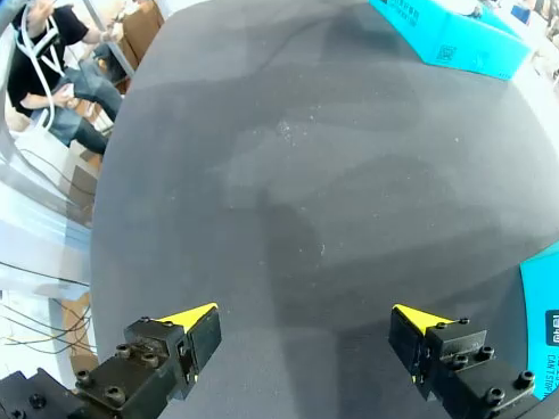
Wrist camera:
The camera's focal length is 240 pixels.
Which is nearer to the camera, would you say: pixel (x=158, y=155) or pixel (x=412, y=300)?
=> Pixel (x=412, y=300)
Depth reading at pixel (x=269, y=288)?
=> Roughly 25.0 cm
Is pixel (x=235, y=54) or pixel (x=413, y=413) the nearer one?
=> Pixel (x=413, y=413)
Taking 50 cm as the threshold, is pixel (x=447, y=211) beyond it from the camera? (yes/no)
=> No
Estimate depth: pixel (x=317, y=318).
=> Roughly 23.3 cm
